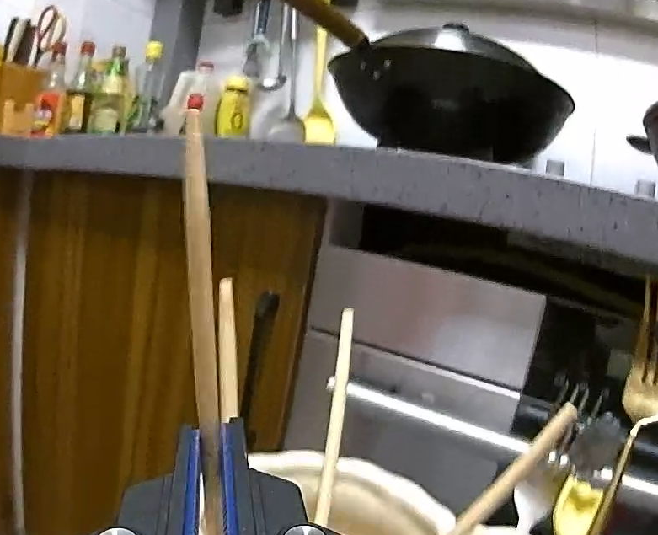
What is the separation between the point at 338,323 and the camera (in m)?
0.446

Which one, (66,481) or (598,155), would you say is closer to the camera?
(66,481)

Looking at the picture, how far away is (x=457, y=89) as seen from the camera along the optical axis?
58.4 cm

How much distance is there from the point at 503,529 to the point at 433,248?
0.342 metres

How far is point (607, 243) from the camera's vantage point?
0.322 m

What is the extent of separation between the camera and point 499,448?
0.341 m

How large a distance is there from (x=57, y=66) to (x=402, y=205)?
2.892 ft

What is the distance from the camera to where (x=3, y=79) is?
0.890 meters

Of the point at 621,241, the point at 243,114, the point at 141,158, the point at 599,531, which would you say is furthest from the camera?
the point at 243,114

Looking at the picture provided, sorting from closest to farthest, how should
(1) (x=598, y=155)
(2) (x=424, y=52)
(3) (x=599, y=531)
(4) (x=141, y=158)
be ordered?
(3) (x=599, y=531) → (4) (x=141, y=158) → (2) (x=424, y=52) → (1) (x=598, y=155)

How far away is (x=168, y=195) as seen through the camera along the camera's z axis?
0.529 meters

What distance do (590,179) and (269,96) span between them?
679mm

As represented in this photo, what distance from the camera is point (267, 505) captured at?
0.291ft

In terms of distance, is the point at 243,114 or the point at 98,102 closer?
the point at 98,102

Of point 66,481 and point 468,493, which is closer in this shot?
point 468,493

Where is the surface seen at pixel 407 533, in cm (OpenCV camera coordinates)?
(2.9, 8.5, 15.3)

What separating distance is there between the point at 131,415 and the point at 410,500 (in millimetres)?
497

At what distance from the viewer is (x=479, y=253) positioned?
1.657 feet

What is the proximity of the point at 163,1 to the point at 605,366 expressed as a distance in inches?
49.01

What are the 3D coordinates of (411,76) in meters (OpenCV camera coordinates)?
(0.106, -0.226, 0.587)

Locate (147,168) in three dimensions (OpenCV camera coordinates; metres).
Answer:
(-0.184, -0.105, 0.507)

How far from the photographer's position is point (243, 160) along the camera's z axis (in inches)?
17.80

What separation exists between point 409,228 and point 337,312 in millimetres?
132
